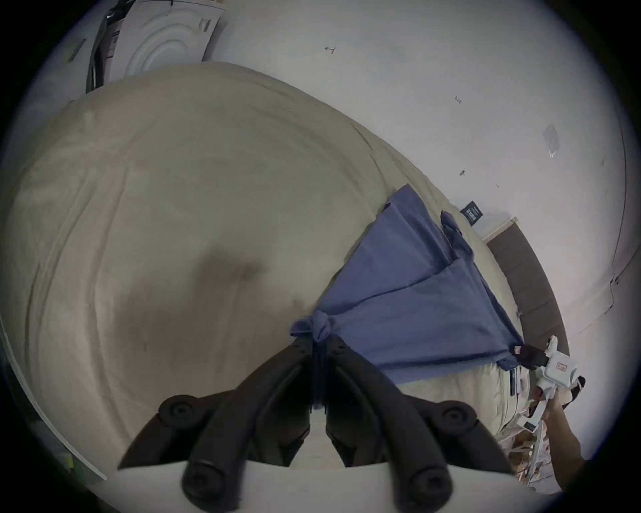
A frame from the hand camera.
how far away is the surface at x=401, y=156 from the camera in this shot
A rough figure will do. 76 cm
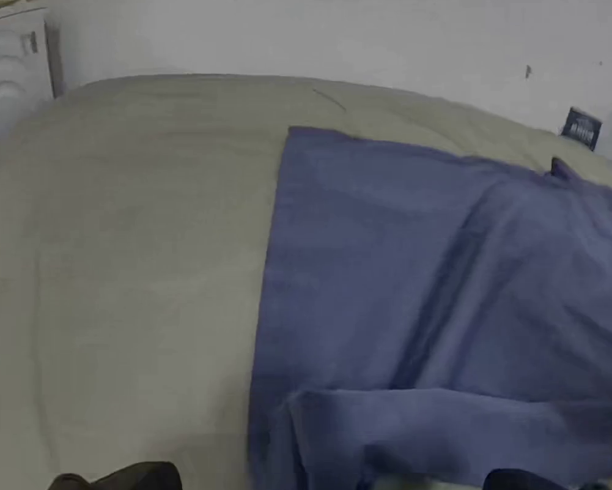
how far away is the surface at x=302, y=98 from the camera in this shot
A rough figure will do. 69 cm
